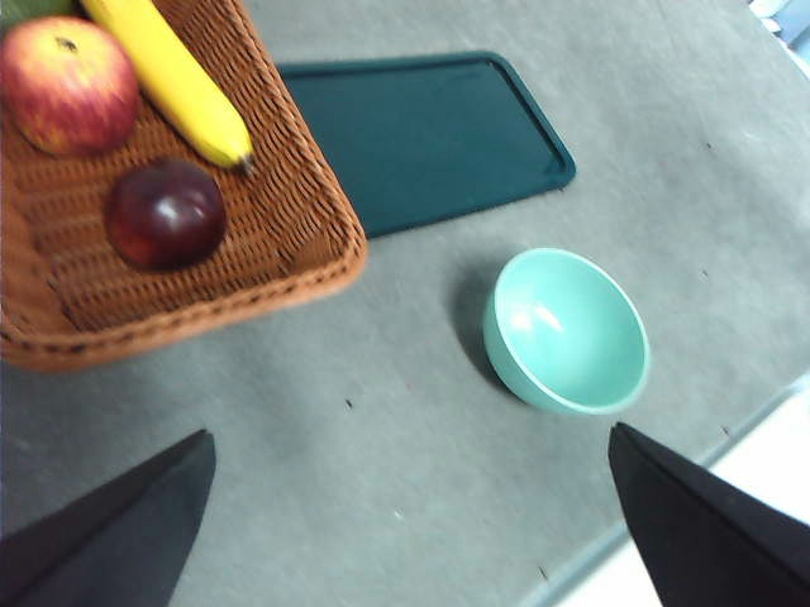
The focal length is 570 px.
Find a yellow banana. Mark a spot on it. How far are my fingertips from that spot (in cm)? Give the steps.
Where the fingertips would meet: at (419, 442), depth ≈ 12.3 cm
Yellow banana: at (172, 79), depth ≈ 35.9 cm
Ahead = object depth - fingertip depth = 35.9 - 12.3 = 23.6 cm
Right of the fingertips ≈ -15.1 cm
Down from the fingertips ≈ -17.0 cm
Straight-line distance = √(ahead² + right² + down²) = √(23.6² + (-15.1)² + (-17.0)²) = 32.8 cm
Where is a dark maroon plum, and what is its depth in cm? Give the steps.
Location: (167, 214)
Edges: (108, 234), (222, 196)
Size in the image = √((222 - 108)² + (234 - 196)²) = 120 px
True size ≈ 6.3 cm
Depth = focal length · true size / size in the image = 570 · 6.3 / 120 = 29.9 cm
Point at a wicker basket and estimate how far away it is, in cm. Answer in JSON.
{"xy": [279, 239], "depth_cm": 37.9}
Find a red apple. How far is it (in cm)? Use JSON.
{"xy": [68, 84], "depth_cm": 30.4}
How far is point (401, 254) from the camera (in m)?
0.43
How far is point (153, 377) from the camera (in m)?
0.32
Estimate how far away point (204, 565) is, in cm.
29.4
